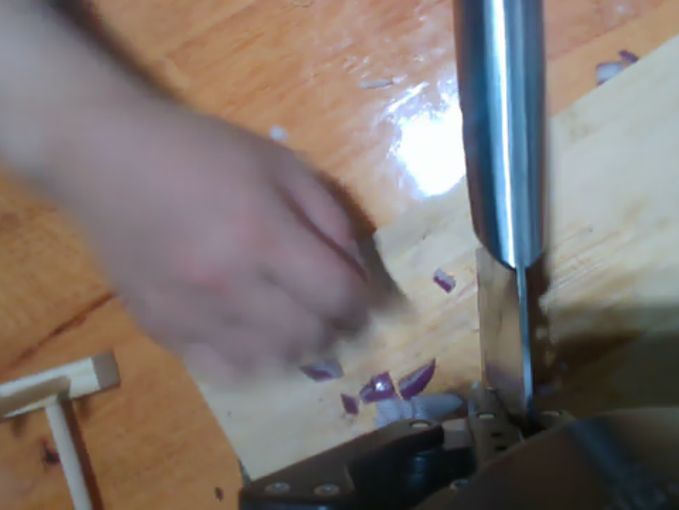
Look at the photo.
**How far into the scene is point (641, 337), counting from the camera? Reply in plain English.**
Looking through the camera, point (641, 337) is about 29.8 cm away.

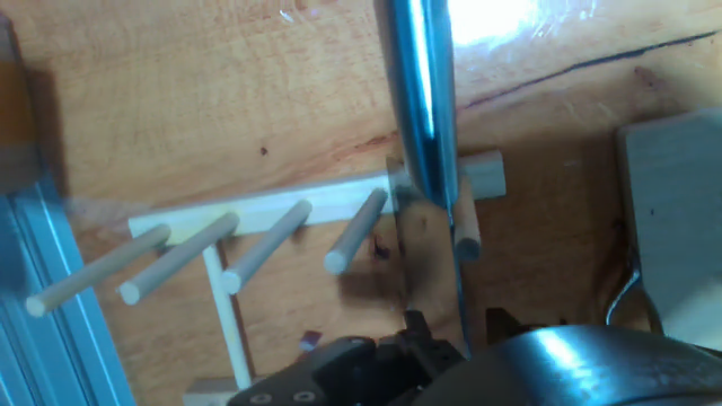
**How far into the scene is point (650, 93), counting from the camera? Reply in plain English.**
Looking through the camera, point (650, 93) is about 24.9 cm away.

